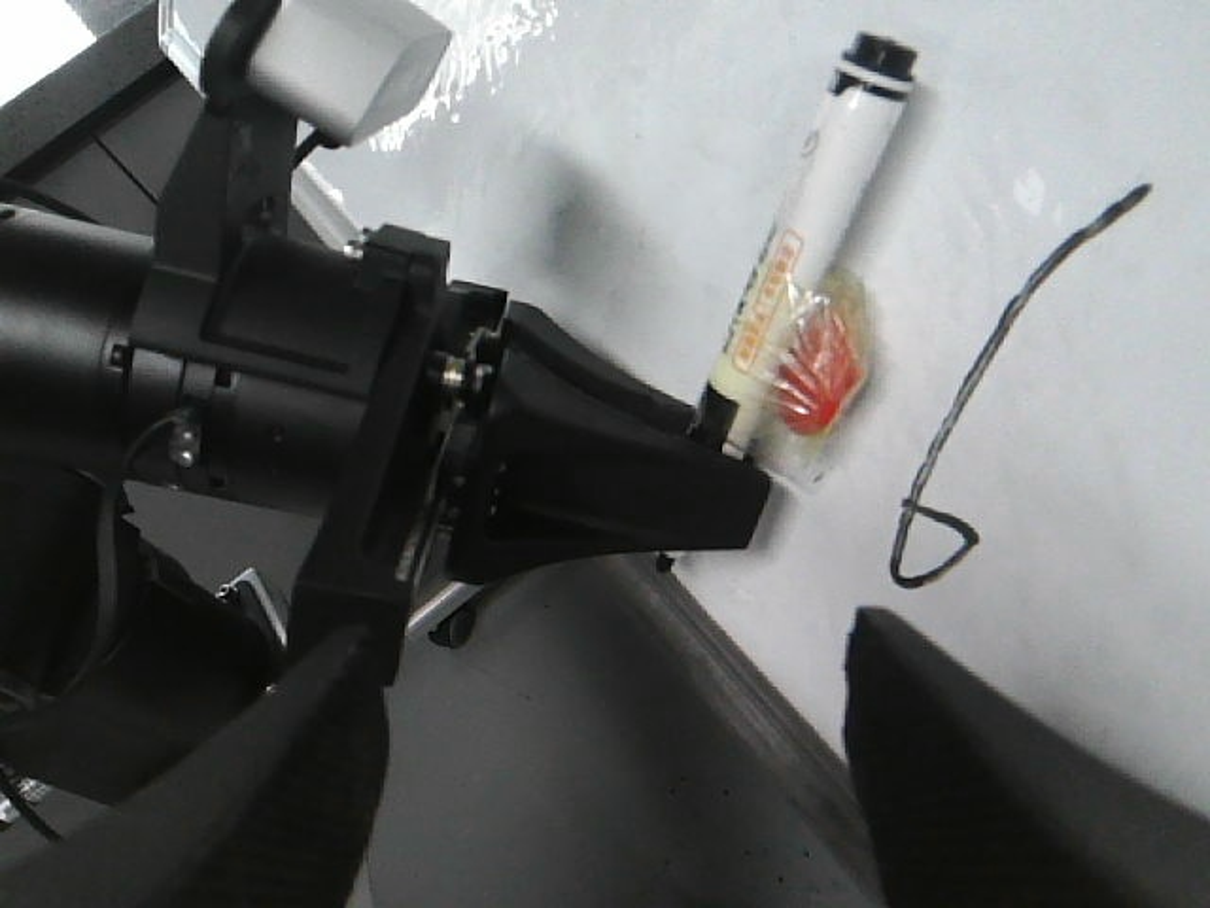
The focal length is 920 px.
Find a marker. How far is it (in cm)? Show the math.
Location: (872, 84)
Edge pixels: (713, 445), (890, 41)
Apparent size = sqrt((890 - 713)^2 + (445 - 41)^2) = 441 px
True size: about 9.7 cm
Depth = focal length * true size / apparent size = 920 * 9.7 / 441 = 20.2 cm
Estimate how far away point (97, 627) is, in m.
0.363
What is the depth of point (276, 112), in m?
0.195
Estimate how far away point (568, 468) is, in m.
0.217
